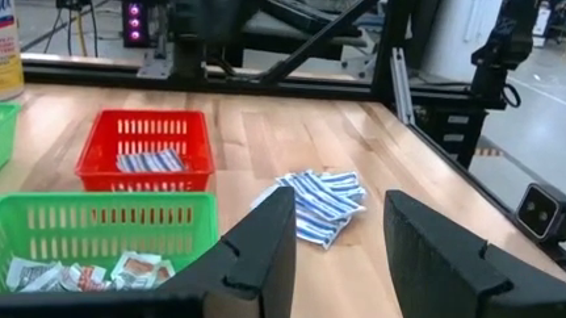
Distance from camera to point column 214, row 272: does it exceed 4 centimetres?
A) No
B) Yes
Answer: B
How far back is point column 427, row 62 relative to point column 227, row 181, as seen by the camera?
A) 579 centimetres
B) 1129 centimetres
C) 152 centimetres
D) 297 centimetres
Answer: D
Depth to point column 96, row 96, please.
A) 111 centimetres
B) 65 centimetres
Answer: B
